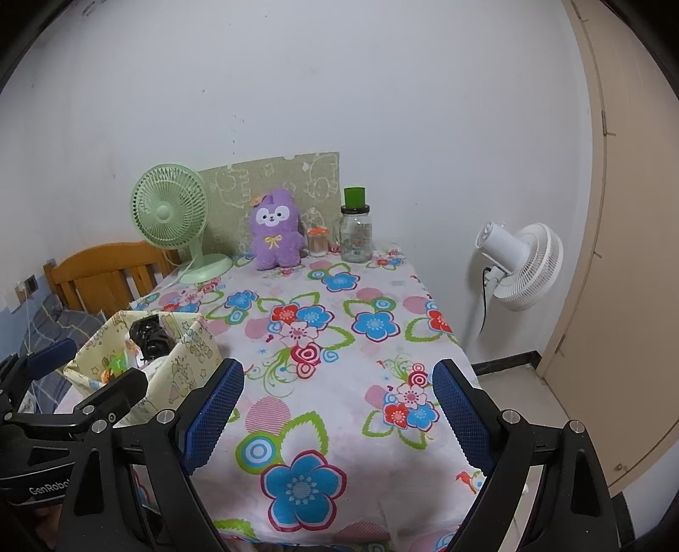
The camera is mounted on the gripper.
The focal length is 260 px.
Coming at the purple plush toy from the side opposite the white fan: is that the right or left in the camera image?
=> left
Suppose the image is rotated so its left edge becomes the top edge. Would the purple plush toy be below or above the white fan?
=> above
